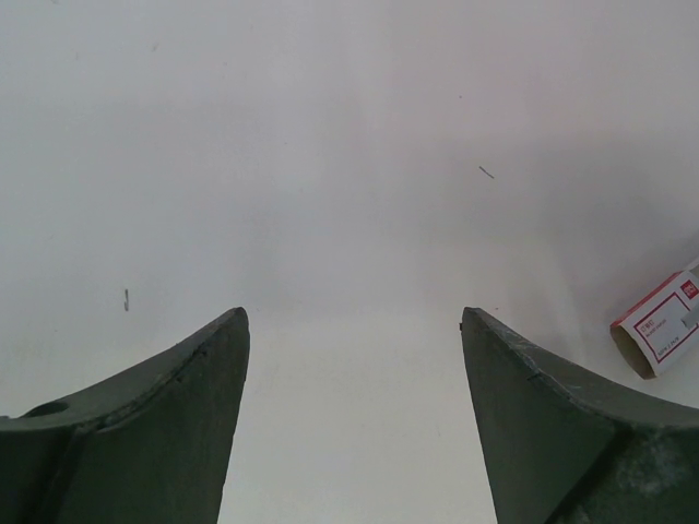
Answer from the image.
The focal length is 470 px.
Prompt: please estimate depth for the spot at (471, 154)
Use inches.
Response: 12.5 in

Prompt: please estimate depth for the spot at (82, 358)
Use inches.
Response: 9.9 in

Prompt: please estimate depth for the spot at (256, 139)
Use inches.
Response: 11.9 in

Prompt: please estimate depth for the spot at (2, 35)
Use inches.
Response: 11.9 in

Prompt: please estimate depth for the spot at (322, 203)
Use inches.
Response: 11.6 in

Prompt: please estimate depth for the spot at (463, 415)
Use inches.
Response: 10.5 in

